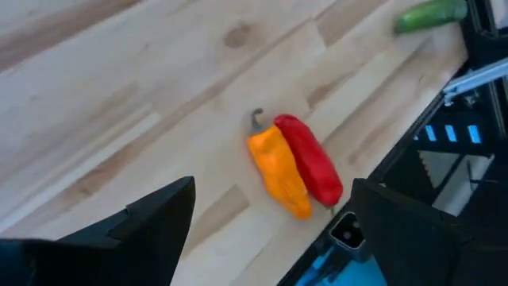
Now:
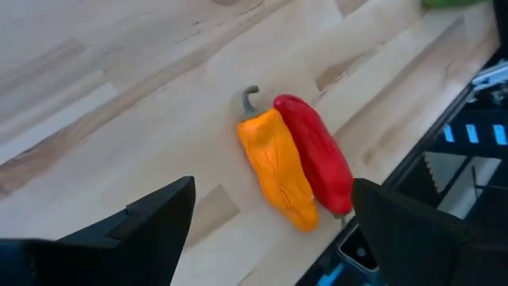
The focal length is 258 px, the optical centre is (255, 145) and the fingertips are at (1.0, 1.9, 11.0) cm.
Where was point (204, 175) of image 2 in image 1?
[222, 177]
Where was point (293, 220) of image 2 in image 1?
[292, 210]
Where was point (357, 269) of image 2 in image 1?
[344, 249]
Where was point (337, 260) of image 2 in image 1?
[329, 243]
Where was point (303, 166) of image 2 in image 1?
[298, 168]
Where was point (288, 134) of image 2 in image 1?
[286, 144]
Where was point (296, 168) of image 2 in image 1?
[293, 170]
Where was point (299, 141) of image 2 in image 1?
[295, 149]
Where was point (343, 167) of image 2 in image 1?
[330, 167]
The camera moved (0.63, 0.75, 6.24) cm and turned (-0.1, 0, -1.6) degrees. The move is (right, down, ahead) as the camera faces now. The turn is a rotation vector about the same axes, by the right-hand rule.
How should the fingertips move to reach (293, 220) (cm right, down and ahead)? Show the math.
Same point in image 1: (292, 210)
Lens distortion: small
Without the rotation = (292, 210) rotated by (0.1, 0, 1.6) degrees = (290, 211)
Disparity in y = 211 − 220 = -9 px, too small to triangulate
Depth by eye ≈ 22.3 cm
Right of the camera = (x − centre x) × depth ÷ focal length = (293 − 255) × 22.3 ÷ 258 = 3.3 cm
Down from the camera = (y − centre y) × depth ÷ focal length = (220 − 145) × 22.3 ÷ 258 = 6.5 cm
Offset = (right, down, depth) − fingertips = (3.3, 6.5, 22.3) − (1.0, 1.9, 11.0) = (2.3, 4.6, 11.3) cm
If I closed now, would that point be between the fingertips? no
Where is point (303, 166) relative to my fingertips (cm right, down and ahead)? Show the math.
Same point in image 1: (298, 168)
Lens distortion: small
Without the rotation = (298, 168) rotated by (0.1, 0, 1.6) degrees = (297, 169)
Disparity in x = 297 − 303 = -6 px, too small to triangulate
Depth by eye ≈ 21.2 cm
Right of the camera = (x − centre x) × depth ÷ focal length = (303 − 255) × 21.2 ÷ 258 = 3.9 cm
Down from the camera = (y − centre y) × depth ÷ focal length = (166 − 145) × 21.2 ÷ 258 = 1.7 cm
Offset = (right, down, depth) − fingertips = (3.9, 1.7, 21.2) − (1.0, 1.9, 11.0) = (2.9, -0.2, 10.2) cm
If I closed now, would that point be between the fingertips? no
